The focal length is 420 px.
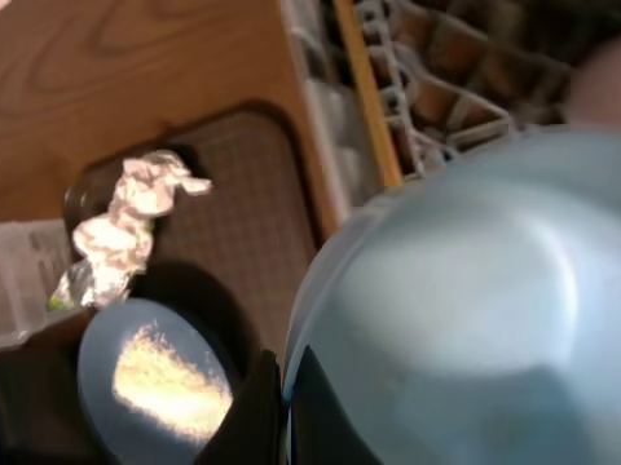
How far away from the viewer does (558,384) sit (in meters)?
0.14

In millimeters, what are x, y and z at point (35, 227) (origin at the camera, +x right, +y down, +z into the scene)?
(-297, -5, 428)

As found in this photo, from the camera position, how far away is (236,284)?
0.41 metres

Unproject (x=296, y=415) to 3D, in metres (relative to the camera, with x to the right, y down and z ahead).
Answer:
(-0.002, 0.028, 0.064)

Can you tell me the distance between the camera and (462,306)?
13.9 cm

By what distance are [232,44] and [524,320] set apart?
0.34m

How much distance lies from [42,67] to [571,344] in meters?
0.56

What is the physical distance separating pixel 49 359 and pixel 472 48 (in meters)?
0.60

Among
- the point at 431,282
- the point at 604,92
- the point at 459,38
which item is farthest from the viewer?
the point at 459,38

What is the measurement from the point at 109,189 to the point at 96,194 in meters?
0.02

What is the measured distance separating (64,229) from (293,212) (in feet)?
0.92

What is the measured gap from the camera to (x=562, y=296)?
13.9 cm

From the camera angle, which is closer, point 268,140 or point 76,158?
point 268,140

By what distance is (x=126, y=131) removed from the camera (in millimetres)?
433

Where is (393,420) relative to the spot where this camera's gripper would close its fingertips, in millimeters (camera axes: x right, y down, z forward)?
(34, 25, 40)

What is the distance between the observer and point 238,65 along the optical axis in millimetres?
376

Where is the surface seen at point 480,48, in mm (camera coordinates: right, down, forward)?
(116, -126, 295)

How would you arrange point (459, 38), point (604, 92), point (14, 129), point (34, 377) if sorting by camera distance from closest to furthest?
point (604, 92)
point (459, 38)
point (14, 129)
point (34, 377)

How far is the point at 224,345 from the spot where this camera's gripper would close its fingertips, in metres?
0.35

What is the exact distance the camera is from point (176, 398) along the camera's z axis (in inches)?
17.83

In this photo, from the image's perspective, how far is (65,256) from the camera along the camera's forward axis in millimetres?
452

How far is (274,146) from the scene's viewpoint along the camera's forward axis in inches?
14.63

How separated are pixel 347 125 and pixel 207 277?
0.727ft

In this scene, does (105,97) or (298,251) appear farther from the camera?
(105,97)

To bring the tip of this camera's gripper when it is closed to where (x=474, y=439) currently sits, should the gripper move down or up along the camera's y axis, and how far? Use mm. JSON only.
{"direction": "down", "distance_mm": 33}

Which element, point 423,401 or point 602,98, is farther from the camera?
point 602,98

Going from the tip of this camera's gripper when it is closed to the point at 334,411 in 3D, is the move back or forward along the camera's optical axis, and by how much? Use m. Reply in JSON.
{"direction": "back", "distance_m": 0.029}
